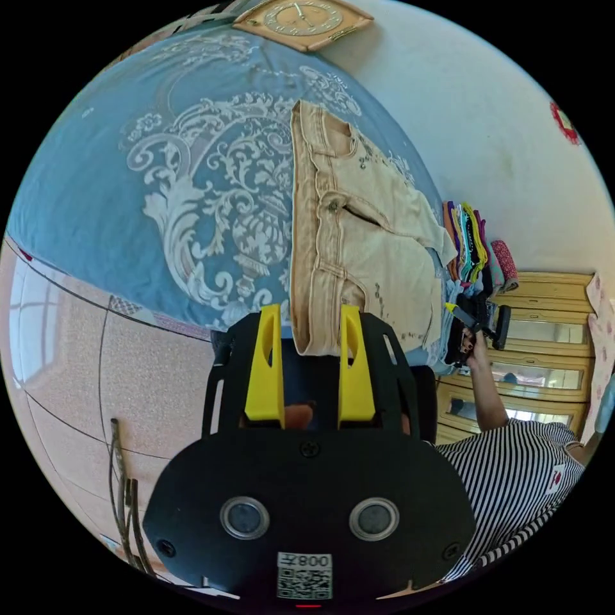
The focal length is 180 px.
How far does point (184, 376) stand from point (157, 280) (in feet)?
2.526

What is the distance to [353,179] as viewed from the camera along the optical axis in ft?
1.124

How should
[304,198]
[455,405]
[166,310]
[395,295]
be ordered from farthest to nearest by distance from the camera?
1. [455,405]
2. [395,295]
3. [304,198]
4. [166,310]

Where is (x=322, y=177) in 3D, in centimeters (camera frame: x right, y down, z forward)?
(2.4, -26.6, 29.4)

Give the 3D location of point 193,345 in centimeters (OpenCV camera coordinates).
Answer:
(-55.0, 15.0, 74.0)

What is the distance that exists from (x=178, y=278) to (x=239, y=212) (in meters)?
0.123

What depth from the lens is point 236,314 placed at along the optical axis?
0.772 feet

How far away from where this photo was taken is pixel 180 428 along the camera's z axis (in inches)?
27.03

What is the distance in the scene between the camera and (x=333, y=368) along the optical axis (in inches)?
13.04

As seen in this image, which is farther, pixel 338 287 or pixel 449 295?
pixel 449 295

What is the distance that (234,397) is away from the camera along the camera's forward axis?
0.066 m

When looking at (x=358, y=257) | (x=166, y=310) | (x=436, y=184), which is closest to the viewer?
(x=166, y=310)

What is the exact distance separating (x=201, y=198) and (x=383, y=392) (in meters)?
0.282

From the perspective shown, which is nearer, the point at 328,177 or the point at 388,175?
the point at 328,177

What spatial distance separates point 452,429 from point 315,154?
252.5cm

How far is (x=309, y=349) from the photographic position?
0.278m

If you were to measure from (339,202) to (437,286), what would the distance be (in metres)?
0.757

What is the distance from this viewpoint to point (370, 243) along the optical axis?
363mm

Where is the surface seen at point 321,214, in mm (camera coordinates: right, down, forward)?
(20, -175, 291)

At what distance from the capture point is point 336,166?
1.020 ft

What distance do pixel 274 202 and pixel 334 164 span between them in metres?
0.187

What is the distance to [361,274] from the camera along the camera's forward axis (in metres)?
0.345
